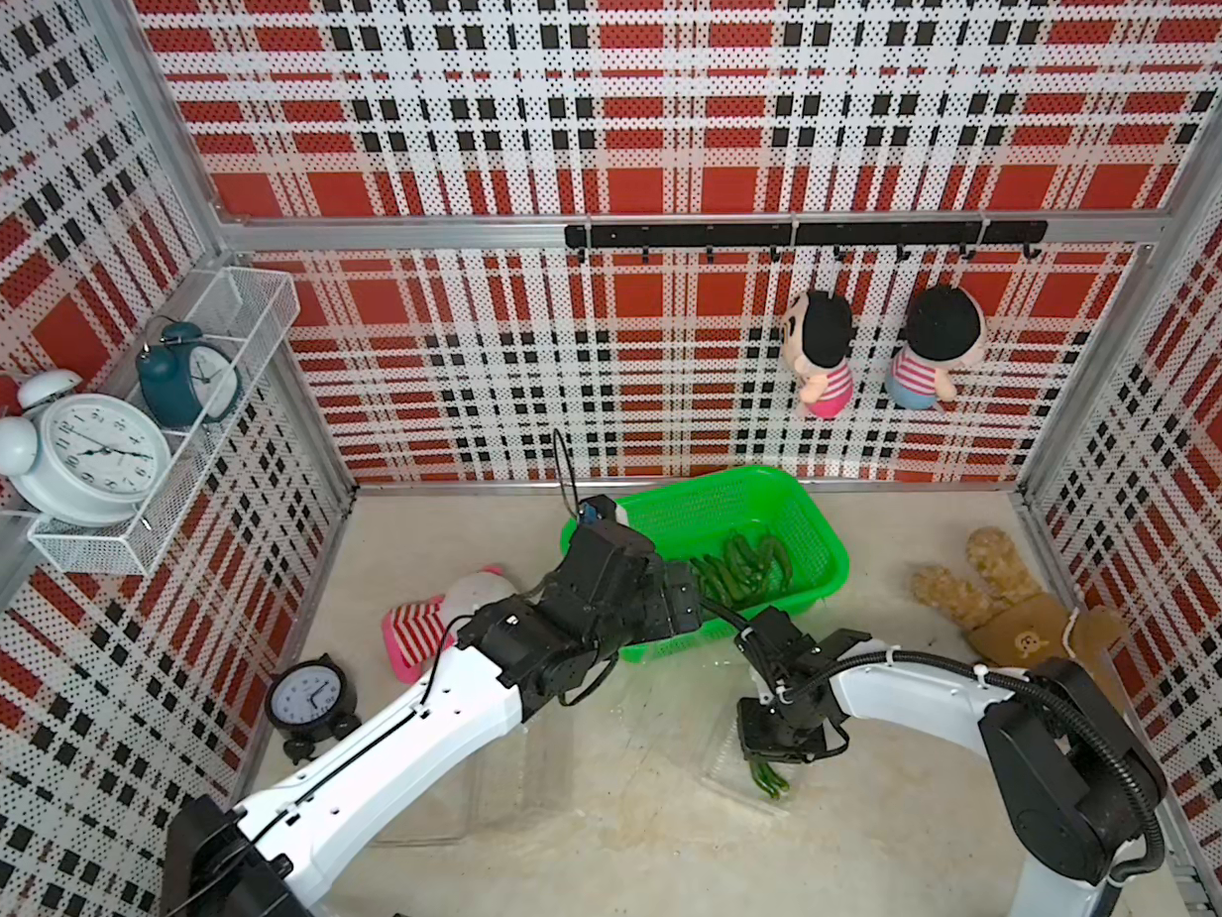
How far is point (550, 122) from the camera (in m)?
0.835
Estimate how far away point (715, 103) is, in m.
0.817
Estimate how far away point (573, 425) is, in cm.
121.2
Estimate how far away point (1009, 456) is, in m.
1.238
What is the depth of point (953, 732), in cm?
56.7
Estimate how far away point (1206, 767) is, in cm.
89.8
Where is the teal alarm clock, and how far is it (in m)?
(186, 380), 0.725 m
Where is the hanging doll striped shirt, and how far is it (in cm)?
(944, 328), 94.0 cm
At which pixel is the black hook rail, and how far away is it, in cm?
(705, 236), 90.1 cm
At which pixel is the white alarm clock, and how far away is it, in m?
(70, 457), 0.623 m
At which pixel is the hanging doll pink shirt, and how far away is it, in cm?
(819, 328), 93.6 cm
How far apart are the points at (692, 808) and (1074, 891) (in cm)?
45.1
